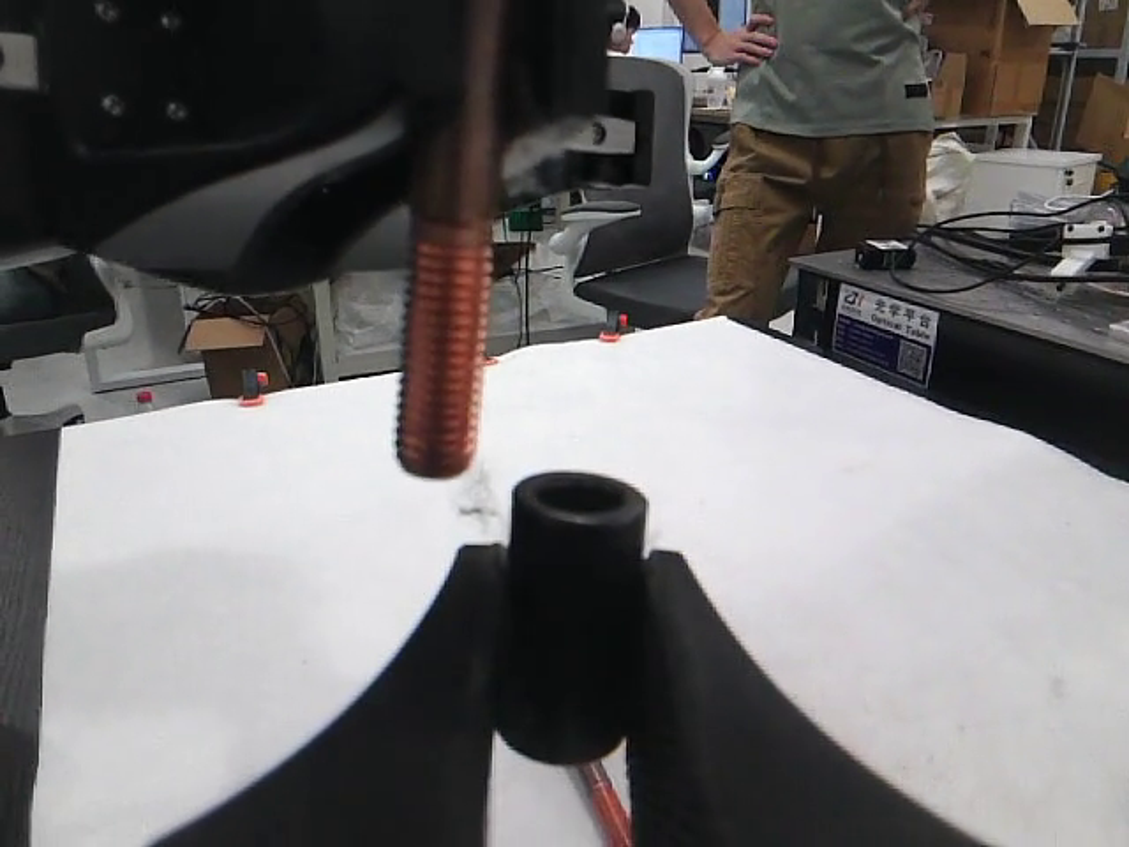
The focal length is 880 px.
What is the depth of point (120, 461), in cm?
62.1
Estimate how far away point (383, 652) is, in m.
0.415
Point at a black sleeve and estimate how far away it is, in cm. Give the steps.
Location: (575, 607)
Edges: (562, 765), (586, 473)
Size in the image = sqrt((586 - 562)**2 + (765 - 473)**2) = 293 px
Real size ~ 3.8 cm
Distance from the camera = focal length * real size / size in the image = 880 * 3.8 / 293 = 11.4 cm
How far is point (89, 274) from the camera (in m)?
2.221
